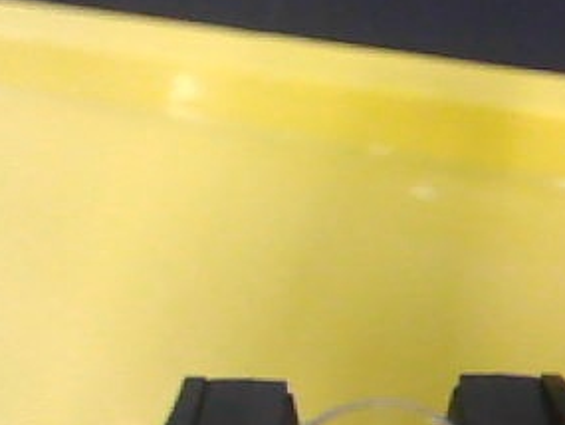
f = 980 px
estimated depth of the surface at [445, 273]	31cm
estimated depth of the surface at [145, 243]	34cm
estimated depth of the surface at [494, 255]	31cm
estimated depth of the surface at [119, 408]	33cm
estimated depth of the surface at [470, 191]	32cm
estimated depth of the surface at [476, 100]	30cm
